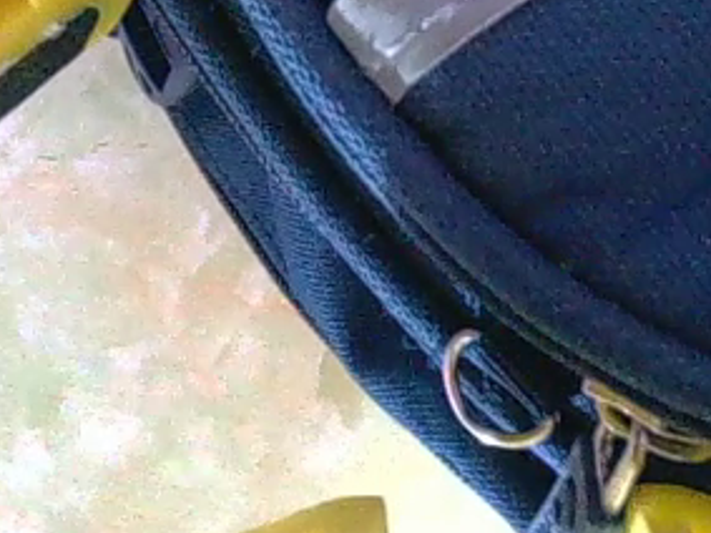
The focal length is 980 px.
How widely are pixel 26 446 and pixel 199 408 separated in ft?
0.160

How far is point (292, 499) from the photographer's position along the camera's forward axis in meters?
0.225

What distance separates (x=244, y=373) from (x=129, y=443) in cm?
3.4

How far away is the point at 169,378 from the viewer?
239 mm

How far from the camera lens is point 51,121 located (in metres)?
0.258

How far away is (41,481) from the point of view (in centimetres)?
25.3

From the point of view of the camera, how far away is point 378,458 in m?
0.217

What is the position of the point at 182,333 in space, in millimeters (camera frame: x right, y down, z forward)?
(-40, 15, 239)

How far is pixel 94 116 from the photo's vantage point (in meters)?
0.252

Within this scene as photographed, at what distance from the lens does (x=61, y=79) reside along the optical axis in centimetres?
25.7

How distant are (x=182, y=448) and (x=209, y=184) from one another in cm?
6.4

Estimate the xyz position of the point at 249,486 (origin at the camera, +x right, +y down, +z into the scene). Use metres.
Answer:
(-0.023, 0.048, 0.229)

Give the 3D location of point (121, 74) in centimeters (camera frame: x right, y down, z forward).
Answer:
(-5.8, -4.8, 25.0)

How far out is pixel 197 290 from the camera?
0.780ft

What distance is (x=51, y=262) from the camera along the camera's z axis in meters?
0.255
